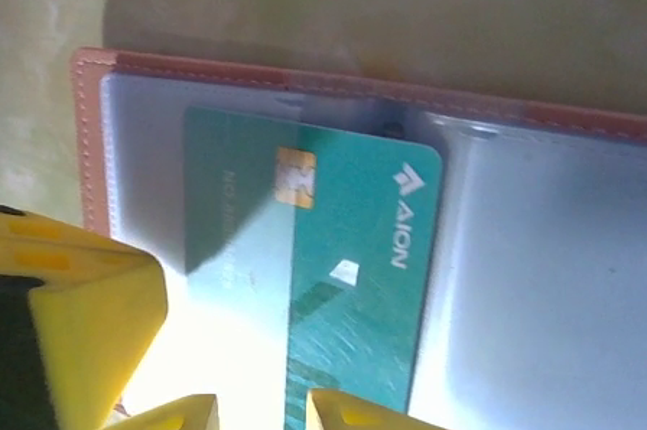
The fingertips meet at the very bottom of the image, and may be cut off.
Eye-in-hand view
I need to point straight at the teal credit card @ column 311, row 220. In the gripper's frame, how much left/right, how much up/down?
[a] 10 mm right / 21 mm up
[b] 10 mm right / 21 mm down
a
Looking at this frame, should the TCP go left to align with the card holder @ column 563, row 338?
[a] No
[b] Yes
a
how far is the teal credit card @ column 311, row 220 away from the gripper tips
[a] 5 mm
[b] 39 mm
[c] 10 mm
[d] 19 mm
b
